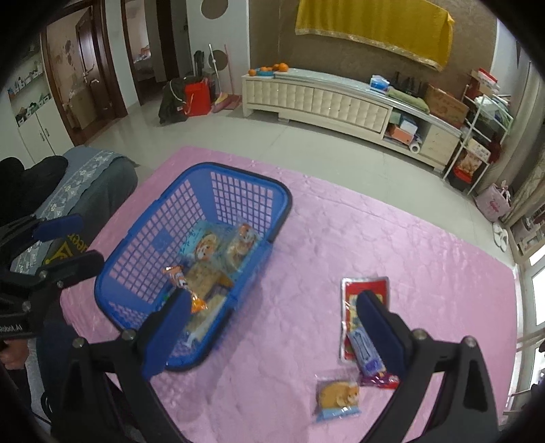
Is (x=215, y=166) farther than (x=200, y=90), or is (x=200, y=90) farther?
(x=200, y=90)

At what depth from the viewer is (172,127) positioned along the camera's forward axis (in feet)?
4.987

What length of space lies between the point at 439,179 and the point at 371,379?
5.233ft

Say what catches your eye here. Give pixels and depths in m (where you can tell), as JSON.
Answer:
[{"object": "clear bluish bag", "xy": [243, 242]}, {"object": "blue-purple packet", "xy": [366, 354], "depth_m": 0.229}, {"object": "small pastry pack", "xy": [337, 395], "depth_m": 0.200}, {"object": "pink cloth", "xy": [375, 239], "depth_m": 0.370}, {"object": "red packet", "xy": [376, 288]}, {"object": "blue plastic basket", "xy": [238, 172], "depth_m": 0.283}]

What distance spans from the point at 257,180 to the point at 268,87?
55.42 inches

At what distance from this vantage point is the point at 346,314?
0.289 meters

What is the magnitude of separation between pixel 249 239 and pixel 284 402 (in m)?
0.246

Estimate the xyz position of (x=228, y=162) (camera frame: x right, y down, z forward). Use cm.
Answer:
(-11.5, -17.4, 50.2)

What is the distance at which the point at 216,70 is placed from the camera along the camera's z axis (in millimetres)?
1485

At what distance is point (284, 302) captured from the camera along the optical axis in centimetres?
30.3

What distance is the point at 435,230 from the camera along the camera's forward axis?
1.253 feet

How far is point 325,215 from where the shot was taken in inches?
15.76

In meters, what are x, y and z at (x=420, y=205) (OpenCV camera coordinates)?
(0.884, -0.151, 1.025)

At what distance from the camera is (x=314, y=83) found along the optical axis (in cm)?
114.2

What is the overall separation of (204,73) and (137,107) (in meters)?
1.369

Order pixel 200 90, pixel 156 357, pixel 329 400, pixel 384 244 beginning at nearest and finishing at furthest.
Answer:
pixel 156 357 < pixel 329 400 < pixel 384 244 < pixel 200 90

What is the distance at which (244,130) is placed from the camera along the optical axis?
1419 millimetres

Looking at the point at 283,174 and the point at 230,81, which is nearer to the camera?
the point at 283,174
